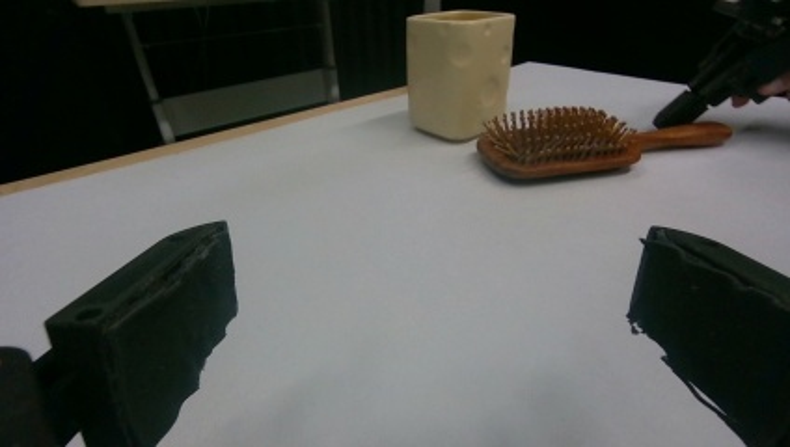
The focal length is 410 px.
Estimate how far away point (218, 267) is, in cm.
8.3
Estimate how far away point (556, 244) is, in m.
0.256
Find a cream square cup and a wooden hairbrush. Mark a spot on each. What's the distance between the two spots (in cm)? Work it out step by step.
Cream square cup: pixel (459, 41), depth ~ 35.2 cm
Wooden hairbrush: pixel (552, 142), depth ~ 32.3 cm
Gap across the image ~ 11.7 cm
Depth gap = 35.2 - 32.3 = 2.9 cm
Straight-line distance = sqrt(gap across the image**2 + depth gap**2) = sqrt(11.7**2 + 2.9**2) = 12.1 cm
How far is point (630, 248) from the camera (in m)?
0.249
